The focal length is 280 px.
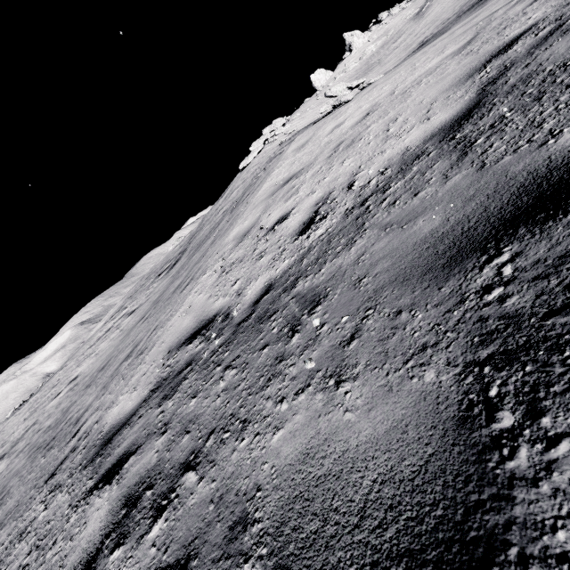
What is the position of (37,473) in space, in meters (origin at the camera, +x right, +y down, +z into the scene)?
(-5.17, 3.94, 5.96)

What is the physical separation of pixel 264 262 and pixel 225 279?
1.01m

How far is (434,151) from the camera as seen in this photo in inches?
119

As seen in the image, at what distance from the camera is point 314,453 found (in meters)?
1.17

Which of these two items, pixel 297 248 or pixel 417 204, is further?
pixel 297 248

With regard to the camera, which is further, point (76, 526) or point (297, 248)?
point (297, 248)

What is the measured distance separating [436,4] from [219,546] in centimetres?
4263

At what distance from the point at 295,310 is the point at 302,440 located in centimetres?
129

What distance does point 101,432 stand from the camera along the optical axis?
4172 mm

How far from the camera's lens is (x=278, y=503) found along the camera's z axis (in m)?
1.11

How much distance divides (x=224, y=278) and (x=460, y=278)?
419cm

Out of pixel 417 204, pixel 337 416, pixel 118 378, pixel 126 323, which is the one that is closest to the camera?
pixel 337 416

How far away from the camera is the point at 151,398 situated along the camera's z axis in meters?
3.71

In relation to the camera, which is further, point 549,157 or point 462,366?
point 549,157

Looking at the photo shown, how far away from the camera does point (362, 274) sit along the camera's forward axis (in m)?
2.07

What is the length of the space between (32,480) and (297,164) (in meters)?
9.18

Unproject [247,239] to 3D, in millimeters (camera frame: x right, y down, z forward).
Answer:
(-762, -924, 5738)

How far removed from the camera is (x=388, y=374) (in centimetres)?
120

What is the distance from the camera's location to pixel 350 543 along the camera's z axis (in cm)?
83

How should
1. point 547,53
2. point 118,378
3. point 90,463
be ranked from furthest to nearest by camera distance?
1. point 118,378
2. point 90,463
3. point 547,53

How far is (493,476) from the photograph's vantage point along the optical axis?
2.35ft

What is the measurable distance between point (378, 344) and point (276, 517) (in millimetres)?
825

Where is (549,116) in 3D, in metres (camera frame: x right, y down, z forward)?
(1.72, -1.10, 1.85)
